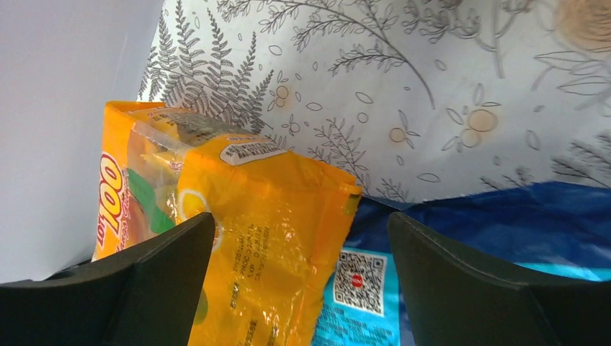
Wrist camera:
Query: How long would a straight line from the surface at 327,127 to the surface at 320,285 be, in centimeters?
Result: Estimated: 9.3 centimeters.
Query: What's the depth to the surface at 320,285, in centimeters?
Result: Its depth is about 15.2 centimeters.
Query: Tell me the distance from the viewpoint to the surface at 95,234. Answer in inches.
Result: It's about 13.8 inches away.
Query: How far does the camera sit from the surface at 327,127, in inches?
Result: Maybe 7.5 inches.
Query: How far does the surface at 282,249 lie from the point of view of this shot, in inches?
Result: It's about 5.5 inches away.
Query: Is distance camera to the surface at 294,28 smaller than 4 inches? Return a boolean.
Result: false
